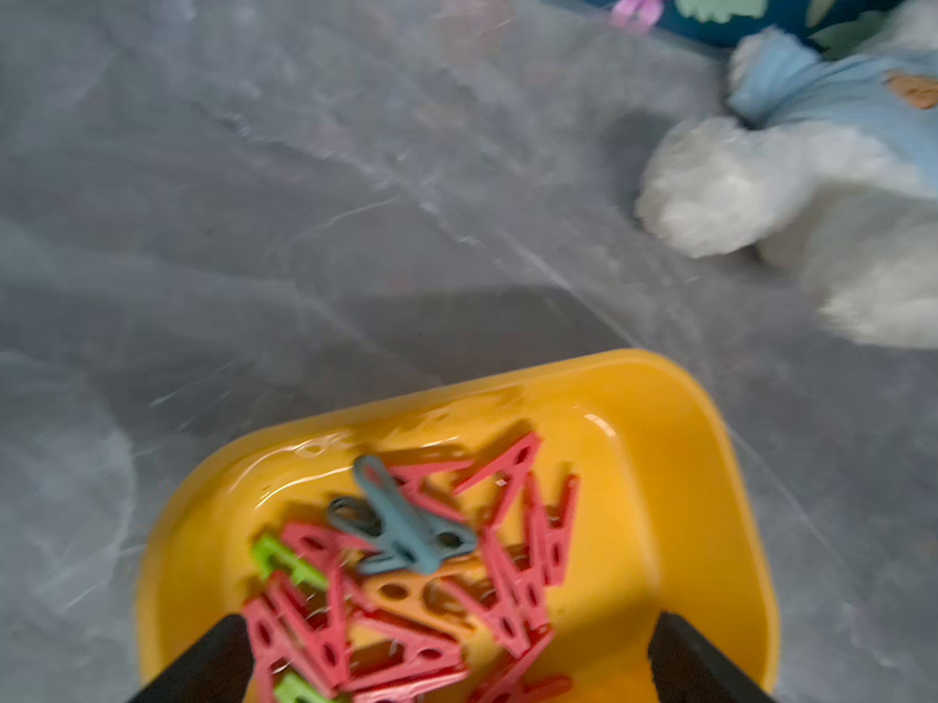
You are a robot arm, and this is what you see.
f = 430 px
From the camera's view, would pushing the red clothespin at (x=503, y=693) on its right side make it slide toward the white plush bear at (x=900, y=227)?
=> No.
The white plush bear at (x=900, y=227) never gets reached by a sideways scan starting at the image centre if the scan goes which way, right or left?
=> Left.
